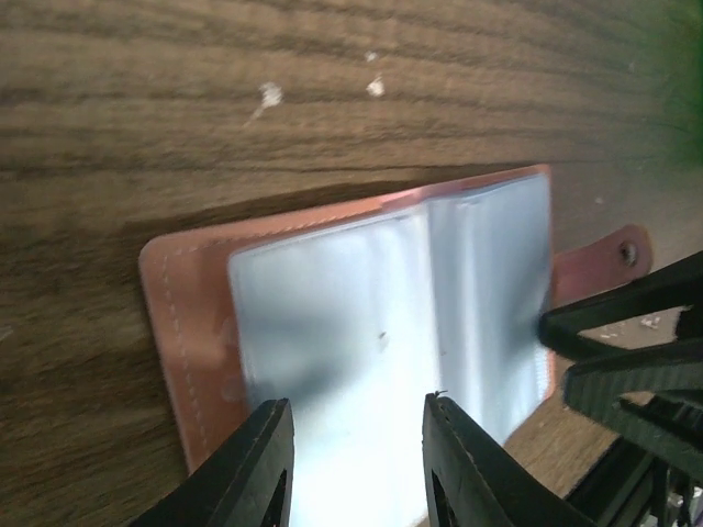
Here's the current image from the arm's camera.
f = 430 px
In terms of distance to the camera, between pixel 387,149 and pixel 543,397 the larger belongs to pixel 543,397.
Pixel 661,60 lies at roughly two hundred fifty-nine millimetres from the camera.
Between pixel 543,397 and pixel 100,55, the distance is one hundred ninety-two millimetres.
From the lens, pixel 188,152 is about eighty-six millimetres away.
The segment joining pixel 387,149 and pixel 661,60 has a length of two hundred forty-three millimetres.
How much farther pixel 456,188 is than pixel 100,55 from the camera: sixty-two millimetres.
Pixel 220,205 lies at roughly ninety-one millimetres from the camera.
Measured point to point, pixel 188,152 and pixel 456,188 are eighty-three millimetres apart.
